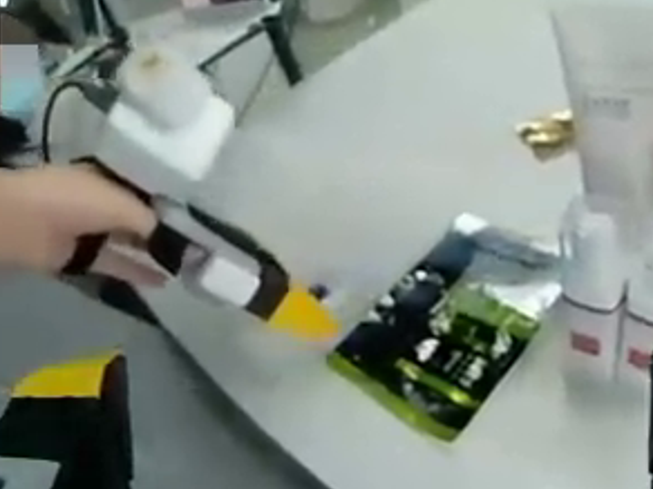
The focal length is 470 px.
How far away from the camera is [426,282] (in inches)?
13.29

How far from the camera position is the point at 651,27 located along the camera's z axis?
14.0 cm

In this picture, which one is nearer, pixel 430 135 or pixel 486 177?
pixel 486 177

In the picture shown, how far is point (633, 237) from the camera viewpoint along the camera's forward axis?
0.159 m

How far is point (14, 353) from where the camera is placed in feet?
1.565

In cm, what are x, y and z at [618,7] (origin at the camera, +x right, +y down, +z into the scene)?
(11.6, -9.1, 14.5)

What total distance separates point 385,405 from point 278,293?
0.313 feet

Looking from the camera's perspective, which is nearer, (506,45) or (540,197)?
(540,197)

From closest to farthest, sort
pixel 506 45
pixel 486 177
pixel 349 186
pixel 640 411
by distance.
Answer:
pixel 640 411 → pixel 486 177 → pixel 349 186 → pixel 506 45

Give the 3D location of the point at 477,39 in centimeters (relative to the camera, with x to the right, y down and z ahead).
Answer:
(22.6, -30.8, 64.2)

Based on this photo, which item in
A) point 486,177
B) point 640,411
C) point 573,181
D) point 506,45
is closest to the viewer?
point 640,411

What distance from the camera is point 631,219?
16.1 cm

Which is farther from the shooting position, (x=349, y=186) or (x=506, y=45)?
(x=506, y=45)

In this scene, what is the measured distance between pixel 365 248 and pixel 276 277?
0.473ft

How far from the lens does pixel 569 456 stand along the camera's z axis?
0.681ft

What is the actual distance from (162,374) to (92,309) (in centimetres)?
16.3

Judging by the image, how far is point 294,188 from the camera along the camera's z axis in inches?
20.17

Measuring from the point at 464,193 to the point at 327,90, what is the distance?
36.9 cm

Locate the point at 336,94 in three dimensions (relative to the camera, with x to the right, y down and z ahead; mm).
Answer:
(12, -217, 665)

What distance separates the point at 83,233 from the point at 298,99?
0.512 metres

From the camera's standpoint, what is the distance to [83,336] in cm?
45.8

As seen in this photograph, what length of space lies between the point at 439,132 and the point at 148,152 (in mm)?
336

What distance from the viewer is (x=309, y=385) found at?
31.3cm
